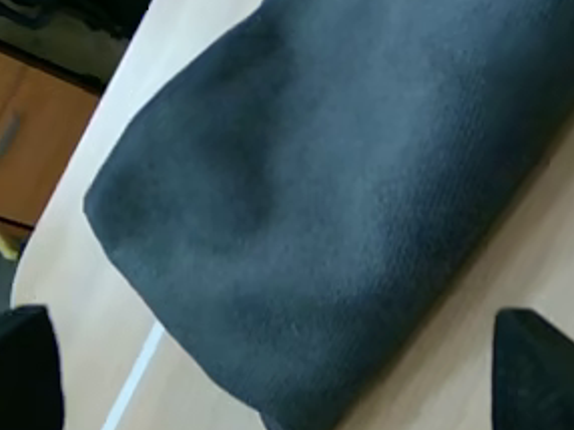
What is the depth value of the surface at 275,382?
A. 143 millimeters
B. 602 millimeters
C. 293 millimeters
C
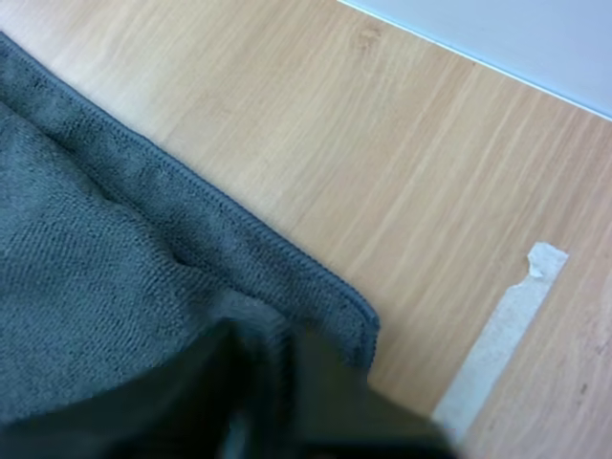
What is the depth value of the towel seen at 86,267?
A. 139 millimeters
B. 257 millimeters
A
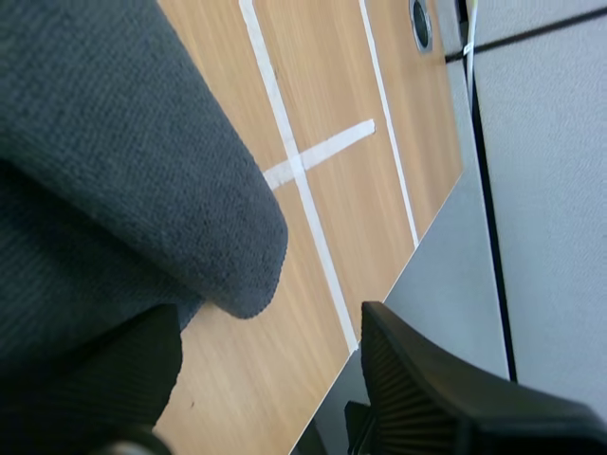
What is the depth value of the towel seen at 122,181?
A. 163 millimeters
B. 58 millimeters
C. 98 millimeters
C
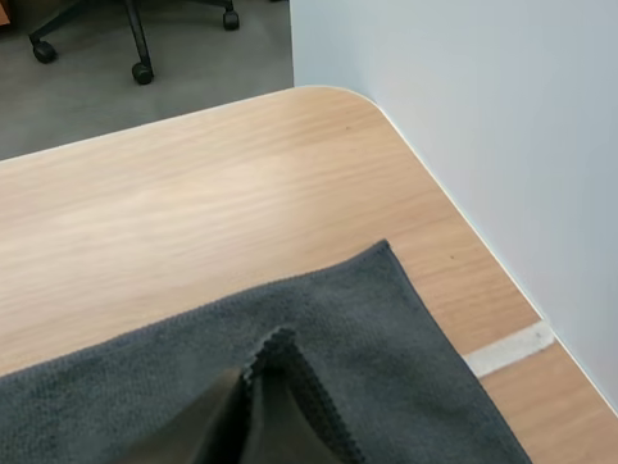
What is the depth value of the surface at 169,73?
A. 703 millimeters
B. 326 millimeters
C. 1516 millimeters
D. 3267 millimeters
C
